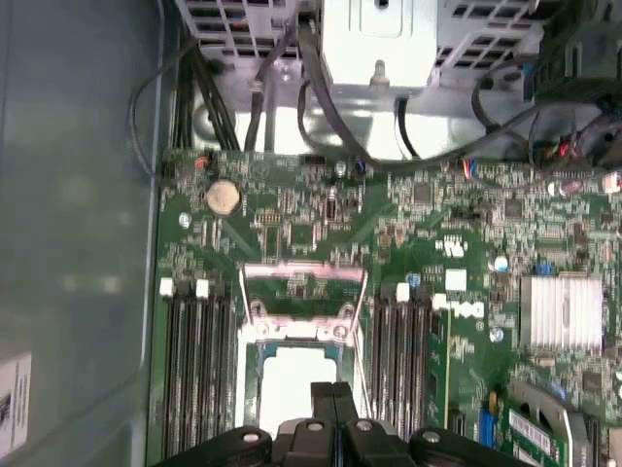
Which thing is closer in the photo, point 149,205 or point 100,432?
point 100,432

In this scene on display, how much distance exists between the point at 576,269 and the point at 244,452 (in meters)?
0.237

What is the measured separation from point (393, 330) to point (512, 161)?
138 millimetres

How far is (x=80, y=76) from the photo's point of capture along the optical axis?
0.500ft

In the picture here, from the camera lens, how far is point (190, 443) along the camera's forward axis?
229 mm

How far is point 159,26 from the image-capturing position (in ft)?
0.755

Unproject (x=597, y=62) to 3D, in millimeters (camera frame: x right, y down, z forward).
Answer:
(127, -77, 168)

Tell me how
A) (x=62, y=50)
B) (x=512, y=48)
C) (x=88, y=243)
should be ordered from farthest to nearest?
(x=512, y=48)
(x=88, y=243)
(x=62, y=50)

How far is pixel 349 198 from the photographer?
239mm

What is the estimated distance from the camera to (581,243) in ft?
0.782

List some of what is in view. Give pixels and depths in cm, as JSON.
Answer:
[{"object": "cpu", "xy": [296, 384], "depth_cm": 22.6}]

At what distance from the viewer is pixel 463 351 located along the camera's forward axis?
236 millimetres

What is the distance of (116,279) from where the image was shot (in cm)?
19.2

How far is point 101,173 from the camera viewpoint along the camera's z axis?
0.570ft

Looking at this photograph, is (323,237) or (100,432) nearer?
(100,432)

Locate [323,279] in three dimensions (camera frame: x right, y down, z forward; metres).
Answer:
(0.009, 0.026, 0.236)

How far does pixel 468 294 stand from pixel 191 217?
0.177m

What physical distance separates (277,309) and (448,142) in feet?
0.512
